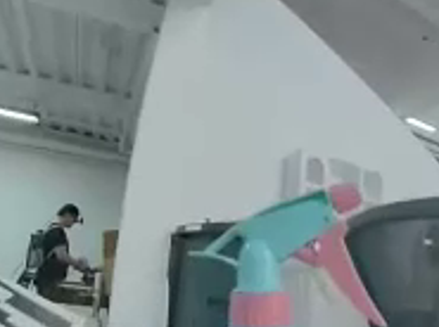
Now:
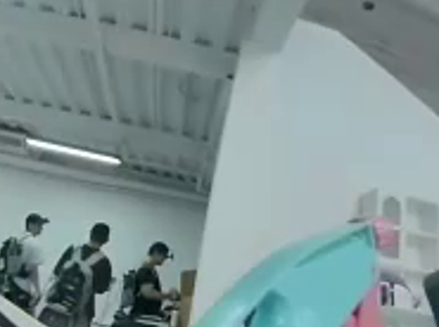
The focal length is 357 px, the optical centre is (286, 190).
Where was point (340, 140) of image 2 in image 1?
[266, 101]
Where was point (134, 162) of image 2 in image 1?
[52, 120]
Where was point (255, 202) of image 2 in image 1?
[178, 158]
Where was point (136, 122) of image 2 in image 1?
[55, 77]
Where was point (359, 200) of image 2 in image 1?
[283, 161]
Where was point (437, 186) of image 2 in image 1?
[360, 150]
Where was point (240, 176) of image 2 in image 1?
[164, 132]
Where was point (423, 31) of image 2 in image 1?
out of view
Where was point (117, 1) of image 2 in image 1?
out of view
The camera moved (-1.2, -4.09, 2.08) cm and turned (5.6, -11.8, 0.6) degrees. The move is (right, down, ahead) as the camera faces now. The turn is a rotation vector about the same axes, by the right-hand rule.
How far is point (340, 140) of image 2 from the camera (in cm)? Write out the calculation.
In image 1: (266, 101)
Lens distortion: small
Without the rotation = (266, 101) rotated by (-5.6, 11.8, -0.6) degrees = (339, 137)
Parallax in y = 137 - 140 = -3 px, too small to triangulate
Depth by eye ~ 305.7 cm
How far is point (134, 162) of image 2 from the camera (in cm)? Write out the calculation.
In image 1: (52, 120)
Lens distortion: too large to triangulate
Depth by eye ~ 426.3 cm
